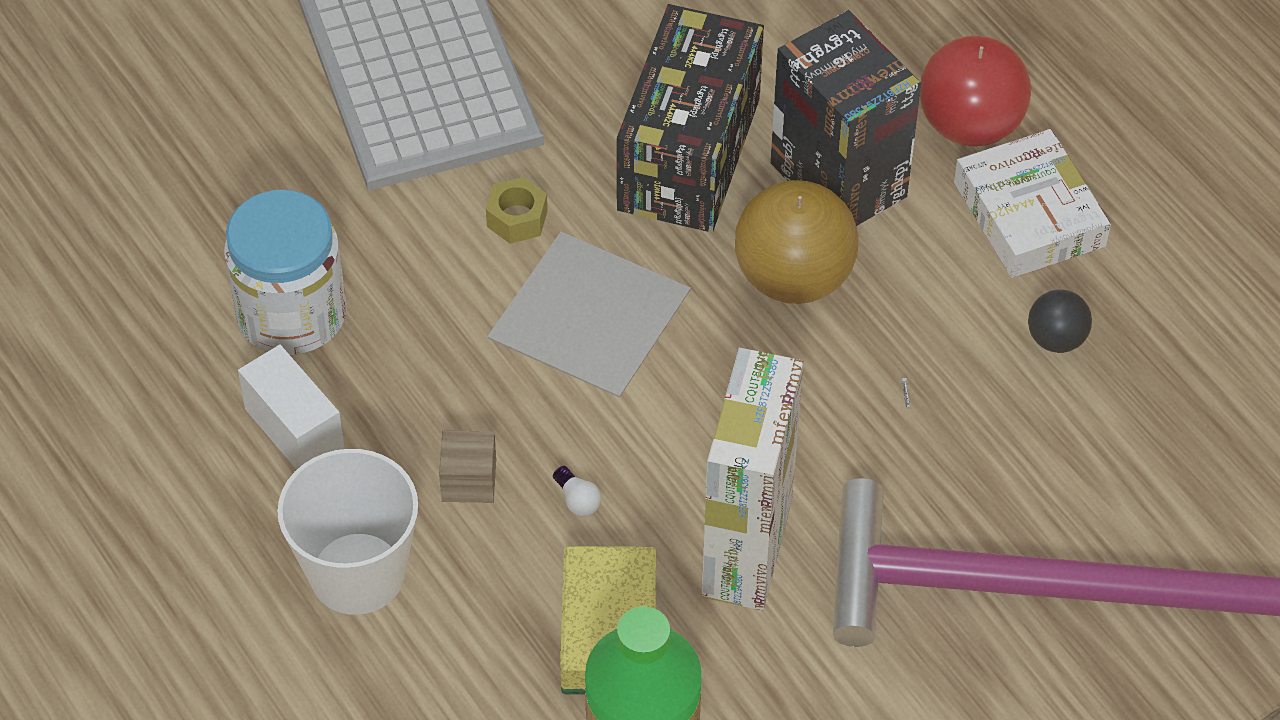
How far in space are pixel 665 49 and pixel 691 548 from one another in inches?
14.35

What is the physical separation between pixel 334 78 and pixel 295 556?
16.91 inches

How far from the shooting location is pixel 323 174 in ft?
6.88

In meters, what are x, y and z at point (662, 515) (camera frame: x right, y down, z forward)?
(0.015, 0.101, 1.937)

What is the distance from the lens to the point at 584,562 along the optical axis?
73.87 inches

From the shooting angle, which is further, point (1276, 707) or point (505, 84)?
point (505, 84)

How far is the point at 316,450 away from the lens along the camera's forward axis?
1941 millimetres

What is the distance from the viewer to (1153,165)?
6.908 ft

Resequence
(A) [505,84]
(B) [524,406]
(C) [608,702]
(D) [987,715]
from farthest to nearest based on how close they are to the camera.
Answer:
(A) [505,84], (B) [524,406], (D) [987,715], (C) [608,702]

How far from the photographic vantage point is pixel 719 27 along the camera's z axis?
2.07m

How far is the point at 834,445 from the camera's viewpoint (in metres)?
1.97

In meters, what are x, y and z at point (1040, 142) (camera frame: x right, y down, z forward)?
(0.281, -0.153, 2.082)

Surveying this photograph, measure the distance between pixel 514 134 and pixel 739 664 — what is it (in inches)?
17.57

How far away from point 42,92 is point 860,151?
23.57 inches

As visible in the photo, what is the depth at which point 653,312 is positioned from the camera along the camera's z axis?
2.03 metres

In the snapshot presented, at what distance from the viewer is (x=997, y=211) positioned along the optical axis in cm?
204.6

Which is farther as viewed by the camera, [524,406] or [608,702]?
[524,406]
